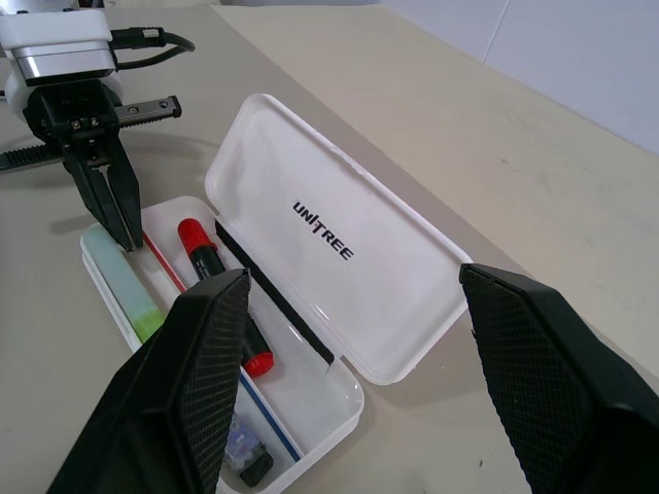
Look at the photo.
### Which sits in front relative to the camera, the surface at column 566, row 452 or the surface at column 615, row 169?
The surface at column 566, row 452

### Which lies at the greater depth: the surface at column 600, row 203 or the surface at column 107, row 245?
The surface at column 600, row 203

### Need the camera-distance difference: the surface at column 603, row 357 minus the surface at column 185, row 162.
-29.3 cm

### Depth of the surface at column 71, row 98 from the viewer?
23.3 cm

